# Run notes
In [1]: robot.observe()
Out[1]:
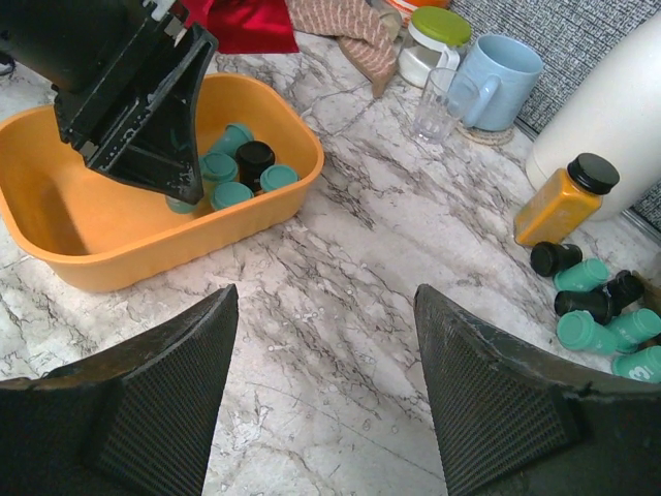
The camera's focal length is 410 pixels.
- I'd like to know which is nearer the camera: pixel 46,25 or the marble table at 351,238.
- pixel 46,25
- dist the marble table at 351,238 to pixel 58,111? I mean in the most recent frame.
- 0.253 m
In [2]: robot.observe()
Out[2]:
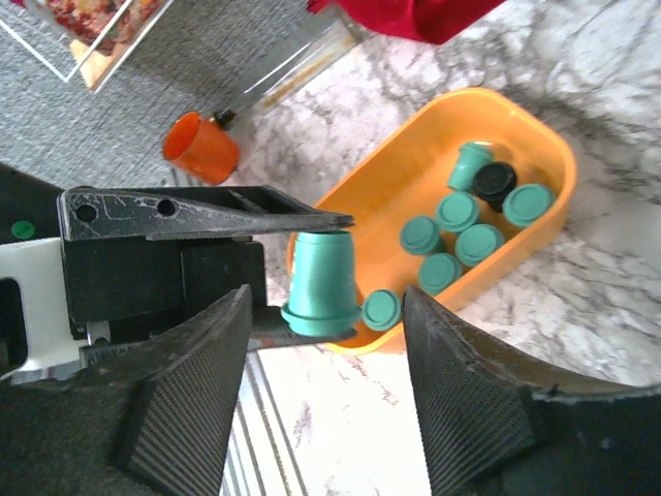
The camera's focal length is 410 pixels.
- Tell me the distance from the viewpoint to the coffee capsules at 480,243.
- 0.315 m
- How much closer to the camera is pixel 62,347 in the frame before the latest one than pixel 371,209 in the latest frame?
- 0.144 m
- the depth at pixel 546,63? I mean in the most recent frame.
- 0.392 m
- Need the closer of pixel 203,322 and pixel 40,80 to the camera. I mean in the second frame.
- pixel 203,322
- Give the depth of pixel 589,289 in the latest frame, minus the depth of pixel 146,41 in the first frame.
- 0.098 m
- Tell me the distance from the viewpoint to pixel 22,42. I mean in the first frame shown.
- 0.187 m
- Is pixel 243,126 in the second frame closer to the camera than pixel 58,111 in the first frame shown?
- no
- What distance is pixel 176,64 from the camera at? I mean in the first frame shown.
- 0.213 m
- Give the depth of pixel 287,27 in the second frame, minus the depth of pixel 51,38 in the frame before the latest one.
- 0.492 m
